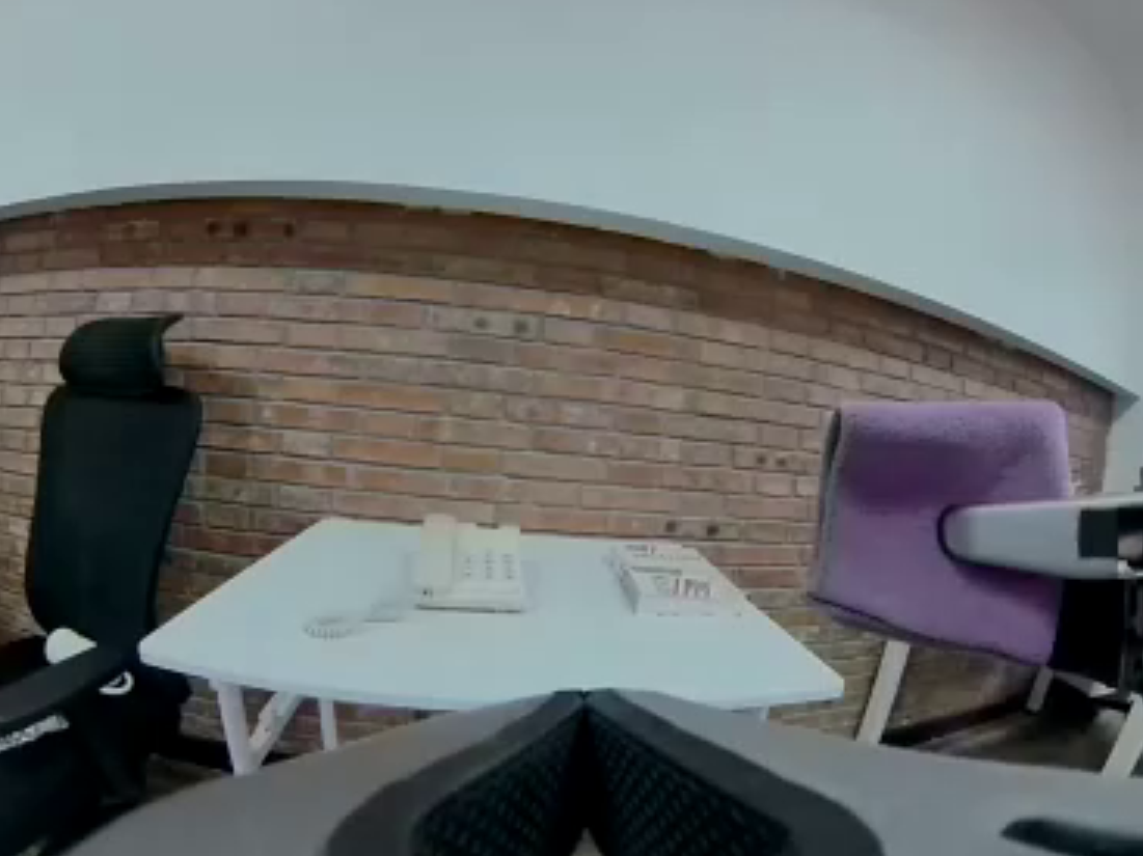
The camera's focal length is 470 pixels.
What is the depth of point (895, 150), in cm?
92.6
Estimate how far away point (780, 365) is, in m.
1.090
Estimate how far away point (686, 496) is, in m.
1.086
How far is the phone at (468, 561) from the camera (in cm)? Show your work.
Actual size ≈ 15.7 cm
Edges: (415, 561), (521, 561)
Size in the image = 521 - 415 = 106 px
Depth = focal length × actual size / size in the image = 470 × 15.7 / 106 = 69.6 cm
